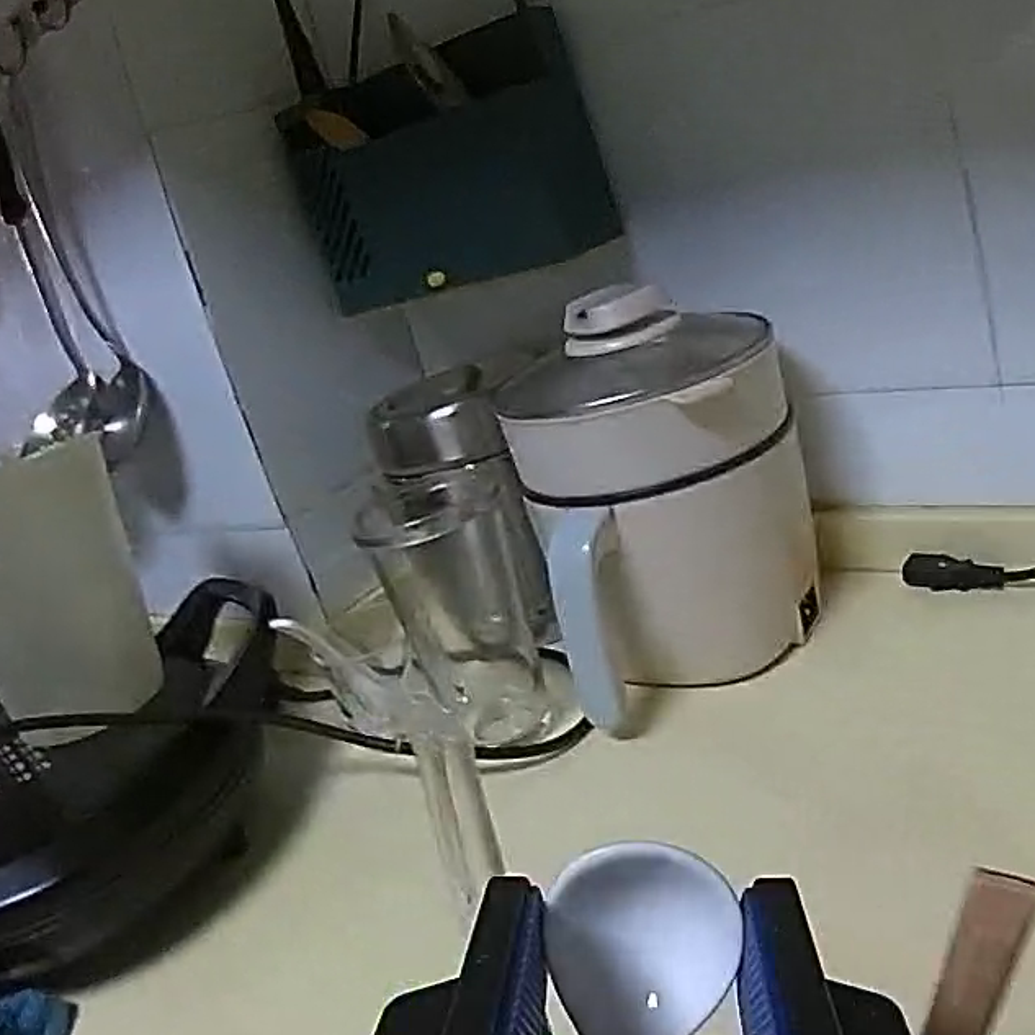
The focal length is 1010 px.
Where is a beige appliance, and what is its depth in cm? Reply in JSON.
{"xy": [648, 437], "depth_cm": 50.9}
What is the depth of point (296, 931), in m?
0.49
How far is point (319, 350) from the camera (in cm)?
69.1
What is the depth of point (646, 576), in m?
0.55
